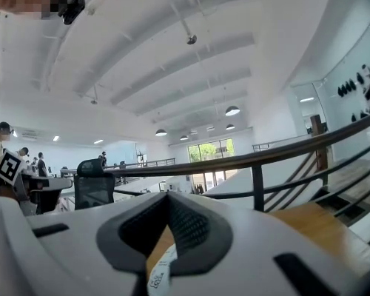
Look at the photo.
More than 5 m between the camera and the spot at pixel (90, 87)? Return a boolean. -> False
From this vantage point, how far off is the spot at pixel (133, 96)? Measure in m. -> About 3.917 m
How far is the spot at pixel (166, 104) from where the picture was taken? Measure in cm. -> About 466.2 cm
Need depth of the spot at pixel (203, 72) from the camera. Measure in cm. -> About 337.1 cm
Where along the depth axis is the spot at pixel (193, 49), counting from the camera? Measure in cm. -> About 241.2 cm
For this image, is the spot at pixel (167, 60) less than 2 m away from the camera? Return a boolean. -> False
